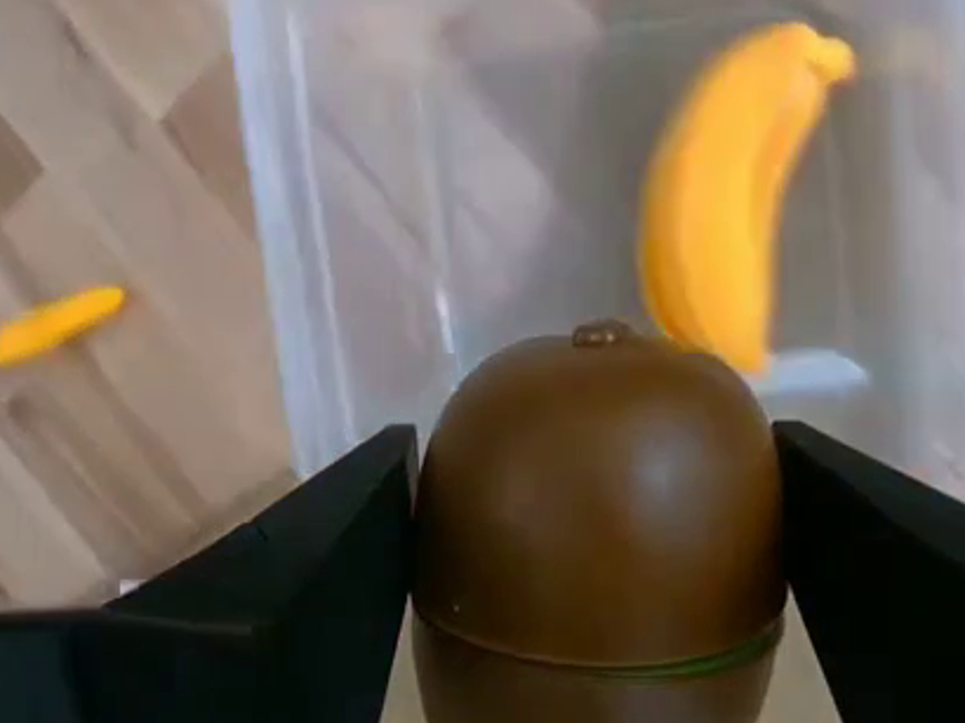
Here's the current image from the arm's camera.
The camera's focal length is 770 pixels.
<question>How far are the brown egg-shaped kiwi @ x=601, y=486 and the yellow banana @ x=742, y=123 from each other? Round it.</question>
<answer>Taking depth into account, the brown egg-shaped kiwi @ x=601, y=486 and the yellow banana @ x=742, y=123 are 14 cm apart.</answer>
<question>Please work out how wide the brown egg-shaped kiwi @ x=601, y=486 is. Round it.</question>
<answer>A grasp on the brown egg-shaped kiwi @ x=601, y=486 requires a jaw opening of about 4 cm.</answer>
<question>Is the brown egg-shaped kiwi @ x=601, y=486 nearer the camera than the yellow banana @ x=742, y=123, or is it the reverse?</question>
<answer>Between the brown egg-shaped kiwi @ x=601, y=486 and the yellow banana @ x=742, y=123, the lens is nearest to the brown egg-shaped kiwi.</answer>
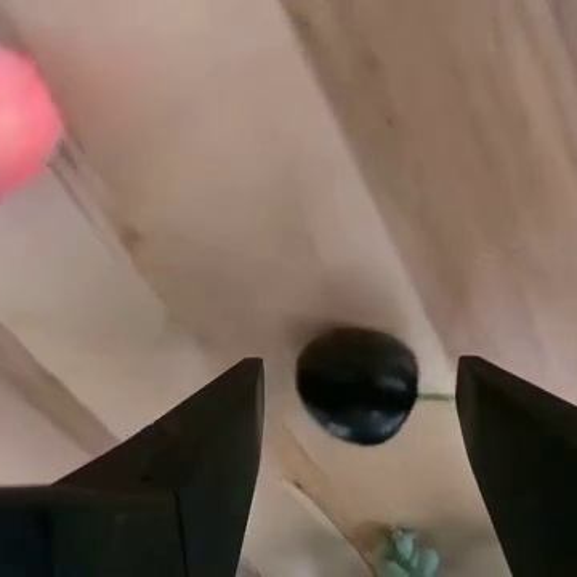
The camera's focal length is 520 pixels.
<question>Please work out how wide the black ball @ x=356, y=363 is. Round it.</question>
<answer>A grasp on the black ball @ x=356, y=363 requires a jaw opening of about 3 cm.</answer>
